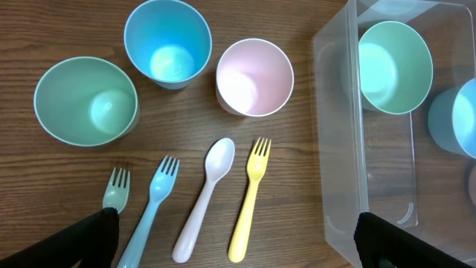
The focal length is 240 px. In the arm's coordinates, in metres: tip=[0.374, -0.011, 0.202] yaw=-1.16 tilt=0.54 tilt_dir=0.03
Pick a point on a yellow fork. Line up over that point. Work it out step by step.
Yellow fork: pixel (260, 152)
Going straight down, the gripper lands at: (200, 167)
Error right in the image ≈ 0.078 m
Error up in the image ≈ 0.018 m
Image right, in the arm's axes = (cos(yaw), sin(yaw)) = (cos(-1.16), sin(-1.16)) = (0.399, -0.917)
Image up, in the arm's axes = (-sin(yaw), cos(yaw)) = (0.917, 0.399)
Move = error right × image right + error up × image up = 0.078 × (0.399, -0.917) + 0.018 × (0.917, 0.399) = (0.048, -0.064) m
New position = tip + move = (0.374, -0.011) + (0.048, -0.064) = (0.422, -0.075) m
Length of the move = √(0.048² + (-0.064)²) = 0.080 m
Lined up already (within 0.02 m)? 0.080 ≥ 0.02, so no
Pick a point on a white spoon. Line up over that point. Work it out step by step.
White spoon: pixel (220, 156)
Going straight down, the gripper lands at: (200, 167)
Error right in the image ≈ 0.023 m
Error up in the image ≈ 0.014 m
Image right, in the arm's axes = (cos(yaw), sin(yaw)) = (cos(-1.16), sin(-1.16)) = (0.399, -0.917)
Image up, in the arm's axes = (-sin(yaw), cos(yaw)) = (0.917, 0.399)
Move = error right × image right + error up × image up = 0.023 × (0.399, -0.917) + 0.014 × (0.917, 0.399) = (0.022, -0.016) m
New position = tip + move = (0.374, -0.011) + (0.022, -0.016) = (0.396, -0.027) m
Length of the move = √(0.022² + (-0.016)²) = 0.027 m
Lined up already (within 0.02 m)? 0.027 ≥ 0.02, so no
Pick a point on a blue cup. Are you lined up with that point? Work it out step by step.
Blue cup: pixel (167, 34)
Going straight down, the gripper lands at: (200, 167)
Error right in the image ≈ -0.042 m
Error up in the image ≈ 0.151 m
Image right, in the arm's axes = (cos(yaw), sin(yaw)) = (cos(-1.16), sin(-1.16)) = (0.399, -0.917)
Image up, in the arm's axes = (-sin(yaw), cos(yaw)) = (0.917, 0.399)
Move = error right × image right + error up × image up = -0.042 × (0.399, -0.917) + 0.151 × (0.917, 0.399) = (0.122, 0.099) m
New position = tip + move = (0.374, -0.011) + (0.122, 0.099) = (0.496, 0.088) m
Length of the move = √(0.122² + 0.099²) = 0.157 m
Lined up (within 0.02 m)? 0.157 ≥ 0.02, so no
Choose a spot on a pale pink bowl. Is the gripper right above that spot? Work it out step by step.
Pale pink bowl: pixel (255, 74)
Going straight down, the gripper lands at: (200, 167)
Error right in the image ≈ 0.062 m
Error up in the image ≈ 0.116 m
Image right, in the arm's axes = (cos(yaw), sin(yaw)) = (cos(-1.16), sin(-1.16)) = (0.399, -0.917)
Image up, in the arm's axes = (-sin(yaw), cos(yaw)) = (0.917, 0.399)
Move = error right × image right + error up × image up = 0.062 × (0.399, -0.917) + 0.116 × (0.917, 0.399) = (0.131, -0.011) m
New position = tip + move = (0.374, -0.011) + (0.131, -0.011) = (0.505, -0.022) m
Length of the move = √(0.131² + (-0.011)²) = 0.131 m
Lined up (within 0.02 m)? 0.131 ≥ 0.02, so no
